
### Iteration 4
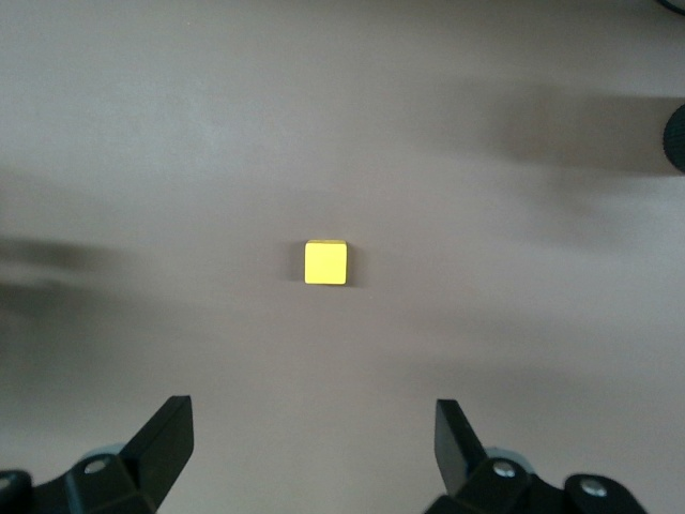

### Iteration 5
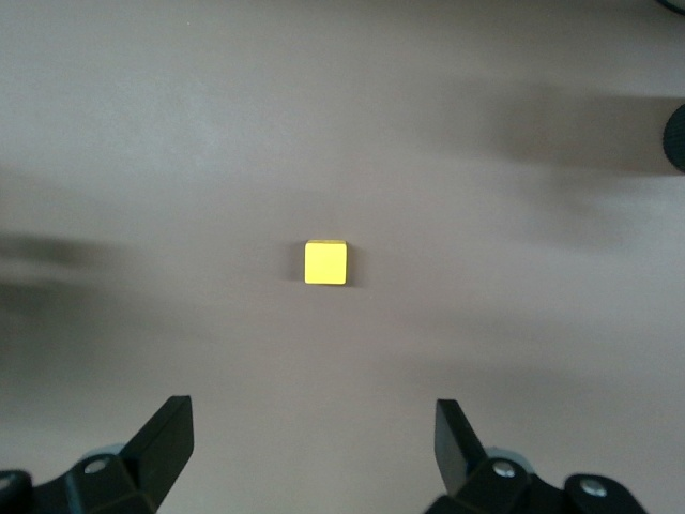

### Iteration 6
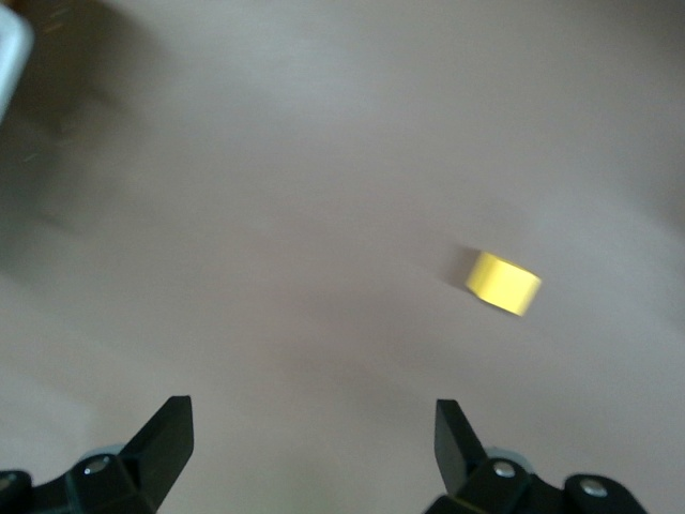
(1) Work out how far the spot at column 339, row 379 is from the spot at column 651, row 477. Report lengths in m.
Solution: 0.448 m
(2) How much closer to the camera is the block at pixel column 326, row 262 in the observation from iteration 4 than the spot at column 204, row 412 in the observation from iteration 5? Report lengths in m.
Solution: 0.084 m
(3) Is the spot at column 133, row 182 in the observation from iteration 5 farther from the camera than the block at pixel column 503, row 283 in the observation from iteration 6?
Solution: yes
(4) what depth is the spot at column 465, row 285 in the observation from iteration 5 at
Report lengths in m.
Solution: 0.543 m
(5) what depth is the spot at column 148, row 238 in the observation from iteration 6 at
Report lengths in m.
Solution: 0.512 m
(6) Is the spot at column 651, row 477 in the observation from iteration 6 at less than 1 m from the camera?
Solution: yes
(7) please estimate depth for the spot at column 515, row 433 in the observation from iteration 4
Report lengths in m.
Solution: 0.569 m
